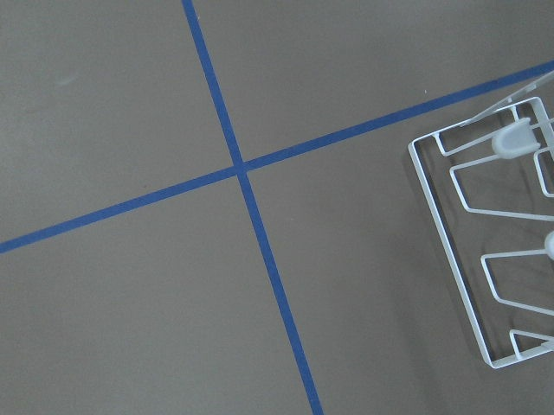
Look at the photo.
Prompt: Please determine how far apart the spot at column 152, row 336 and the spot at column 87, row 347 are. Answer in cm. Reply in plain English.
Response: Roughly 6.8 centimetres.

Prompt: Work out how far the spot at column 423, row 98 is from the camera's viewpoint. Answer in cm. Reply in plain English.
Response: Its depth is about 40.4 centimetres.

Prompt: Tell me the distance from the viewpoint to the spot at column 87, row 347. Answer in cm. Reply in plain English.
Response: I'd say 40.8 centimetres.

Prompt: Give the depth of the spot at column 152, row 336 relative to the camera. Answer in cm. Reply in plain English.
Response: It's 40.6 centimetres away.

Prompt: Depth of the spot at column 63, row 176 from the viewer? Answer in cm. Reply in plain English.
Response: Roughly 41.5 centimetres from the viewpoint.

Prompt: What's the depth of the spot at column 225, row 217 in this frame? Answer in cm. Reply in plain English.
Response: 40.7 centimetres, roughly.

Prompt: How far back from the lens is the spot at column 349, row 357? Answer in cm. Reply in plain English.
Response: Roughly 39.7 centimetres.

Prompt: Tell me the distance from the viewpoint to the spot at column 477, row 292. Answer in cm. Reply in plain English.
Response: It's 39.3 centimetres away.

